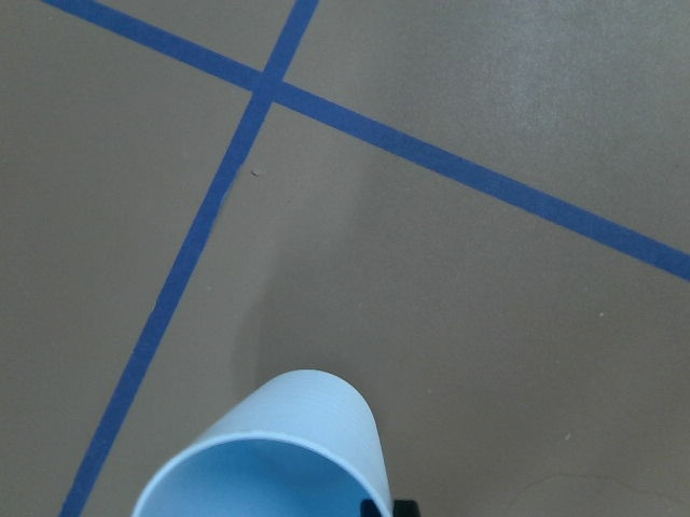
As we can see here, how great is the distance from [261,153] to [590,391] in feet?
0.57

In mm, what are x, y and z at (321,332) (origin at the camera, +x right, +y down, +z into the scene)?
(-10, 33, 219)

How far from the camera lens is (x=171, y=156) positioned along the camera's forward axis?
228mm

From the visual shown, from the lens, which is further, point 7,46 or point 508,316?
point 7,46

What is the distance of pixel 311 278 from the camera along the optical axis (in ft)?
0.72

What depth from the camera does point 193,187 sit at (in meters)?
0.23

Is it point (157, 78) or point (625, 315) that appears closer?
point (625, 315)

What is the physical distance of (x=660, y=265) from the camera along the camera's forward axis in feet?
0.68

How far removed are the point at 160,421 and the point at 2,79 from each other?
17.9cm

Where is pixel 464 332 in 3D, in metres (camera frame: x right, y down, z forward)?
(0.051, 0.032, 0.213)

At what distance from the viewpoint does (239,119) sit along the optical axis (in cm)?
22.5

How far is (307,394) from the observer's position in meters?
0.18

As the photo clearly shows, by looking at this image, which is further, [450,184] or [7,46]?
[7,46]

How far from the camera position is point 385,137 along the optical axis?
0.22m

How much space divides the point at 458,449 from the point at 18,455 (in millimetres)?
204

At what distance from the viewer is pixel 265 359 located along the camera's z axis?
0.22m

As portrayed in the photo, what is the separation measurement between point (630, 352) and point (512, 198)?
80 mm

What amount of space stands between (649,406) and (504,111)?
13.7cm

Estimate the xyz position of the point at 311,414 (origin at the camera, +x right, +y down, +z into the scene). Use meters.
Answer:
(-0.011, 0.050, 0.157)

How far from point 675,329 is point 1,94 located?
0.32 meters

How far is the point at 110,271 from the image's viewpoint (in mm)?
230
